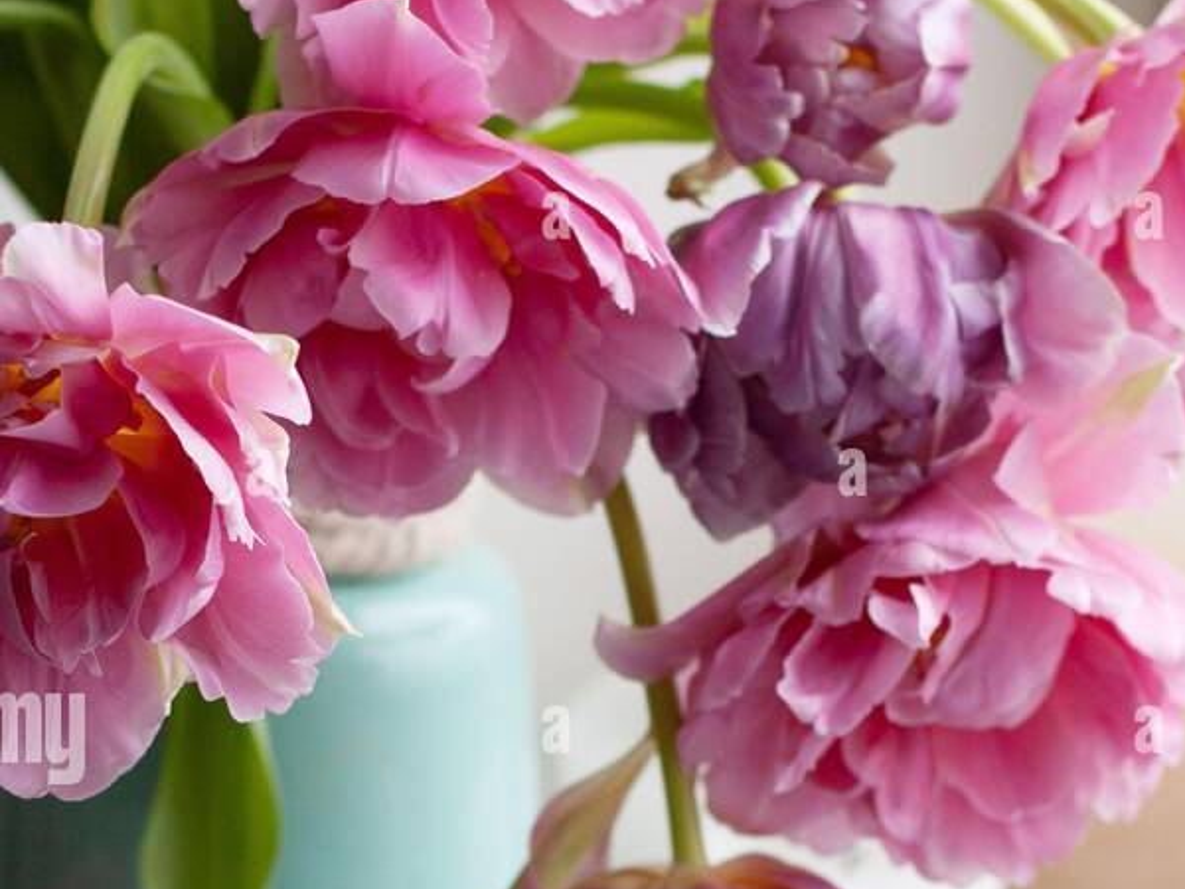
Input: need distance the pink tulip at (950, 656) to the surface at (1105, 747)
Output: 3.6 cm
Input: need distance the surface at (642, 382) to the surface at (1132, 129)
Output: 8.7 cm
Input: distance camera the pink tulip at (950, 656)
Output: 78.3 cm
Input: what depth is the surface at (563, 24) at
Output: 78.0 cm
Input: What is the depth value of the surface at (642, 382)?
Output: 77.8 cm
